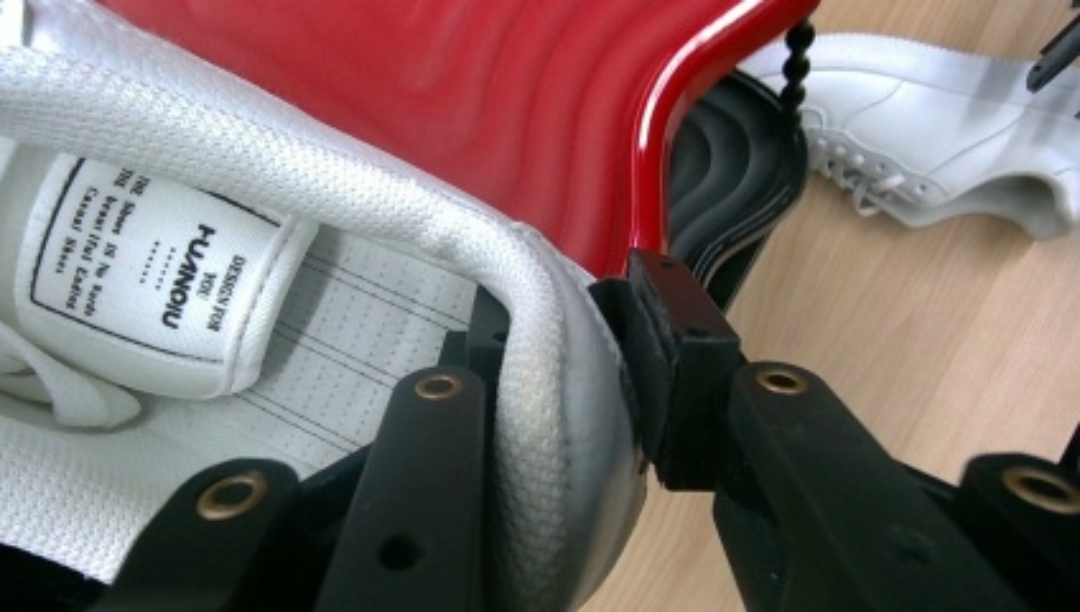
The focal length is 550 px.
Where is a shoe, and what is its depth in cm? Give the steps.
Pixel: (936, 136)
Edges: (935, 220), (952, 53)
Span in pixels = √((952 - 935)² + (220 - 53)²) = 168 px
Actual span ≈ 12.0 cm
Distance from the camera = focal length × actual span / span in pixels = 550 × 12.0 / 168 = 39.3 cm
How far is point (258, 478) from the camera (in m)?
0.062
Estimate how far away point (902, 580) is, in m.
0.047
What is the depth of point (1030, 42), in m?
0.455
